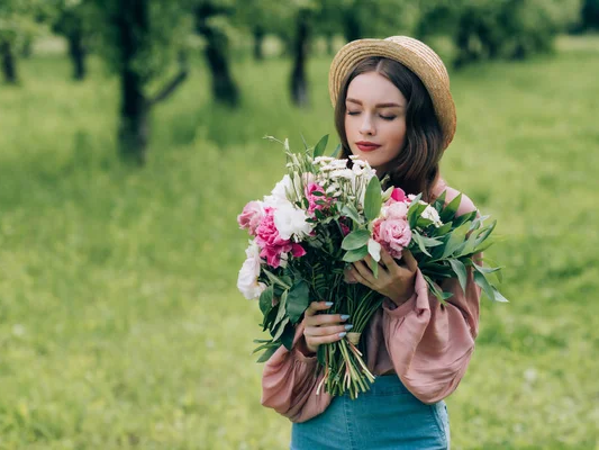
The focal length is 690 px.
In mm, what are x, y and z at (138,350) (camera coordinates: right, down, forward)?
(-1253, 977, 5390)

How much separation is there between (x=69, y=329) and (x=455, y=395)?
312cm

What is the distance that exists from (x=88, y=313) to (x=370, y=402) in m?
4.23

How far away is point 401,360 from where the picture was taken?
211cm

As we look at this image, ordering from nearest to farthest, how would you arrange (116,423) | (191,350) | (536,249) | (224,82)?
(116,423)
(191,350)
(536,249)
(224,82)

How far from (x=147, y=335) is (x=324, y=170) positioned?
399cm

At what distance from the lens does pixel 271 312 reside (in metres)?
2.24

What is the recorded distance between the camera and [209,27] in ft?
39.9

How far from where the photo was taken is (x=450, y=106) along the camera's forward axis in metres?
2.33

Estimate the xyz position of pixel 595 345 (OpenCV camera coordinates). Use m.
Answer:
(2.42, 0.99, 5.65)

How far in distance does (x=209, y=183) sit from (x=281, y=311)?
24.0ft

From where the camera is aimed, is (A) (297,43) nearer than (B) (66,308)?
No

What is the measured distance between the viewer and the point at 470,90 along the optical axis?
21439 mm

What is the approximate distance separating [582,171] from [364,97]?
9738 mm

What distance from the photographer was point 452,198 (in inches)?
94.1

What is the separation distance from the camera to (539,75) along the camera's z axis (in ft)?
81.4

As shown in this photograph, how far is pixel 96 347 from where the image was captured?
214 inches

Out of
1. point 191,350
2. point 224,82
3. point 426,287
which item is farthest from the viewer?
point 224,82

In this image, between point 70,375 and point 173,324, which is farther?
point 173,324

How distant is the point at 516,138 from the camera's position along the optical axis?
13.7 meters

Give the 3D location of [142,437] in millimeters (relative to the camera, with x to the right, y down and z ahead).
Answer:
(-996, 1341, 4377)

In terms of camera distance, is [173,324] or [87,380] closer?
[87,380]

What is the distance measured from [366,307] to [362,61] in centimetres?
84
